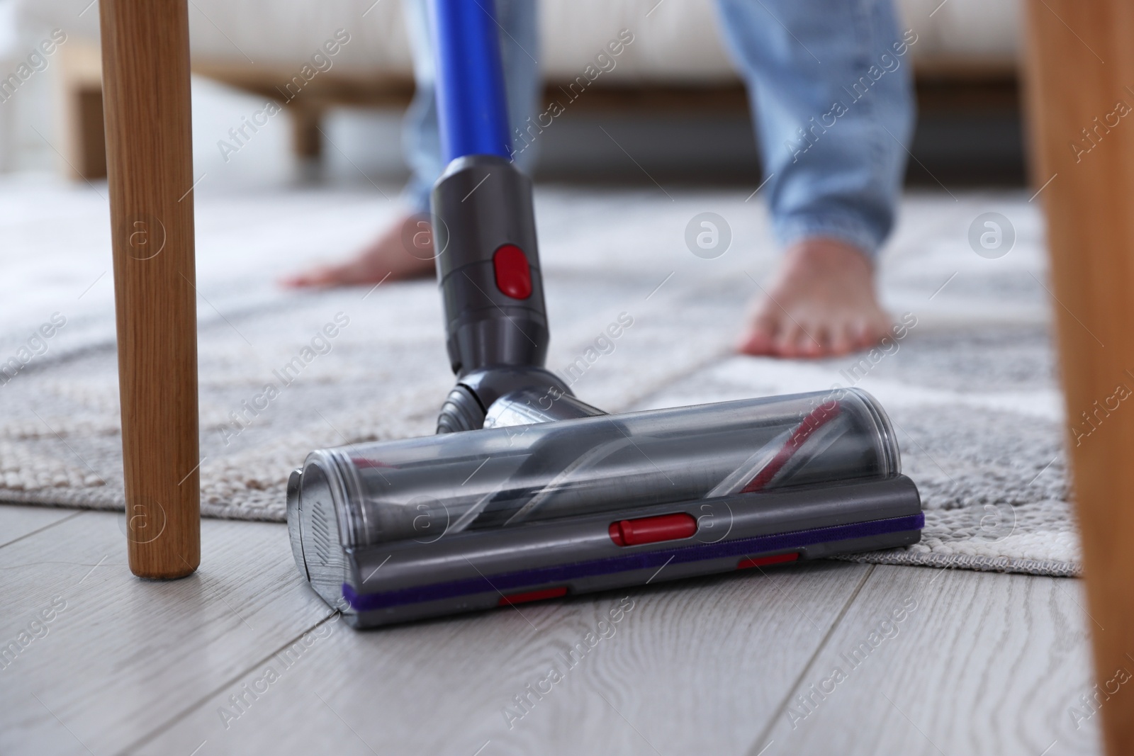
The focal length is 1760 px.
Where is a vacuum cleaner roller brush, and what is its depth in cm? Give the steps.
Position in the image: (597, 502)
Endpoints: (293, 538), (896, 466)
Span in pixels = √((896 − 293)² + (538 − 466)²) = 607 px
Real span ≈ 23.9 cm
Depth = focal length × real span / span in pixels = 1760 × 23.9 / 607 = 69.3 cm
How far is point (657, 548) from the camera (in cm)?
69.0
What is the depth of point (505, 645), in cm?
66.2
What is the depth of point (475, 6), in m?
0.852
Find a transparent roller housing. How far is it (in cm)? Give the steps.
Position in the image: (593, 466)
Endpoints: (294, 493), (893, 434)
Span in pixels = √((893 − 294)² + (493 − 434)²) = 602 px
Real span ≈ 23.7 cm
Depth = focal length × real span / span in pixels = 1760 × 23.7 / 602 = 69.3 cm
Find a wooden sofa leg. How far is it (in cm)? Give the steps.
Position in the image: (81, 111)
Endpoints: (76, 39), (86, 179)
Span in pixels = √((86 − 76)² + (179 − 39)²) = 140 px
Real span ≈ 19.4 cm
Depth = focal length × real span / span in pixels = 1760 × 19.4 / 140 = 243.9 cm
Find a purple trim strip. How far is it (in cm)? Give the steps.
Position in the image: (629, 562)
Endpoints: (351, 603), (923, 521)
Span in pixels = √((923 − 351)² + (603 − 521)²) = 578 px
Real span ≈ 22.5 cm
Depth = focal length × real span / span in pixels = 1760 × 22.5 / 578 = 68.5 cm
